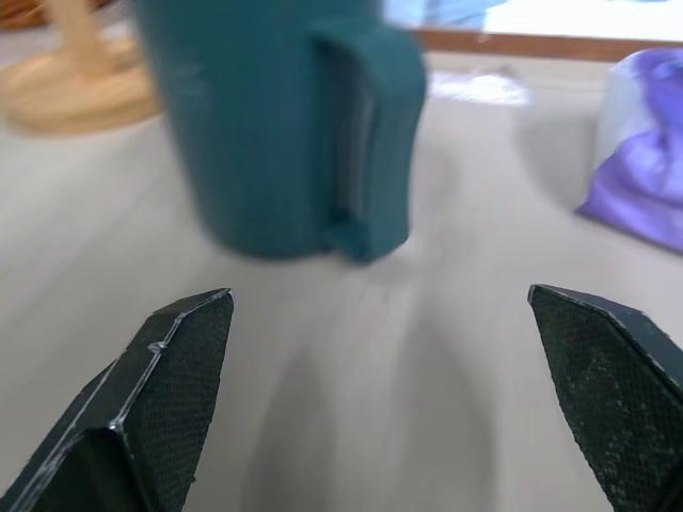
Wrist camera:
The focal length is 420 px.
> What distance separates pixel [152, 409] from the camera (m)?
From where the picture was taken, pixel [152, 409] is about 0.061 m away.
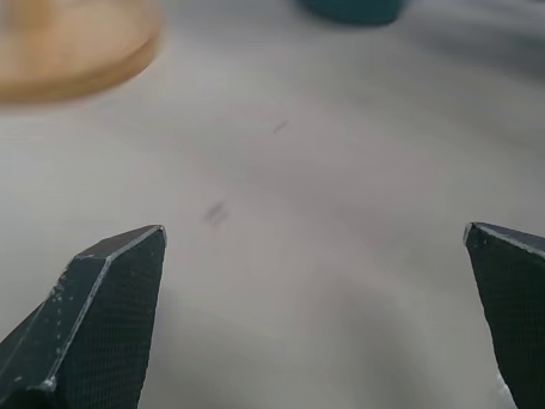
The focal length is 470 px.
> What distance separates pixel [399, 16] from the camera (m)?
From where the picture was taken, pixel [399, 16] is about 0.291 m away.
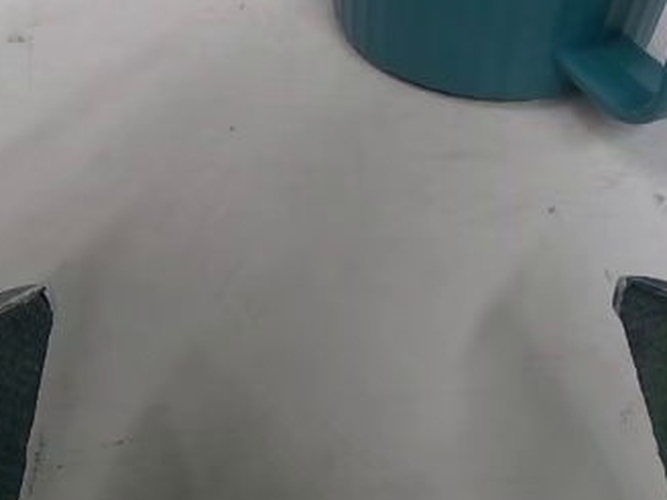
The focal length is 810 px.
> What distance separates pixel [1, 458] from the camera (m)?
From where the picture was taken, pixel [1, 458] is about 0.081 m away.
